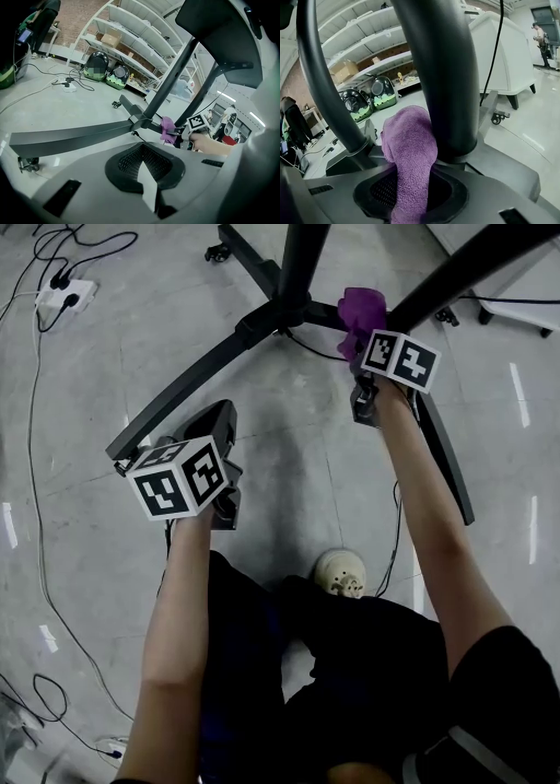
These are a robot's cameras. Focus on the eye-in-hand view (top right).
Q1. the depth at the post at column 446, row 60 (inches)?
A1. 2.0 in

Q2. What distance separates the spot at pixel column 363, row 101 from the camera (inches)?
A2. 35.3 in

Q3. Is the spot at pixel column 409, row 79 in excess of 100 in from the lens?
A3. No

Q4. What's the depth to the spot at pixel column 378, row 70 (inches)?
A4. 54.1 in

